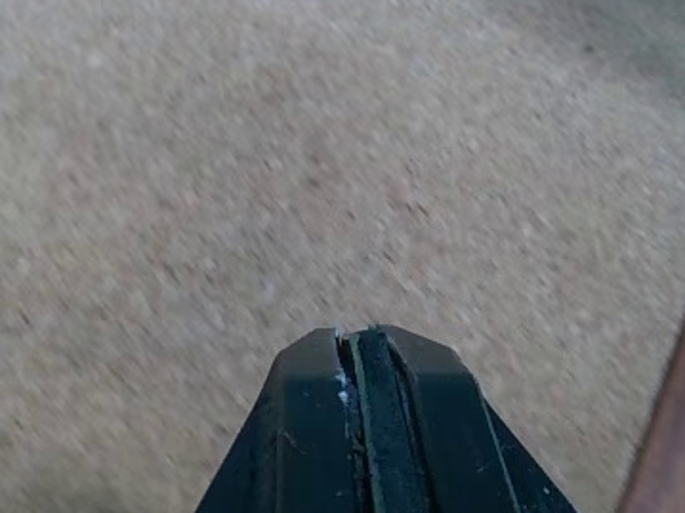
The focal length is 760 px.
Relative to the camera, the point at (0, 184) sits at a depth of 17.5 cm.
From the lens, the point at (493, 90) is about 23.3 cm away.
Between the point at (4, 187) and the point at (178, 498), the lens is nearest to the point at (178, 498).
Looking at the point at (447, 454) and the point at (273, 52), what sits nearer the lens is the point at (447, 454).
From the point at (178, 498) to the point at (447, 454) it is 8.5 cm.
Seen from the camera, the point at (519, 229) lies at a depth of 20.0 cm.
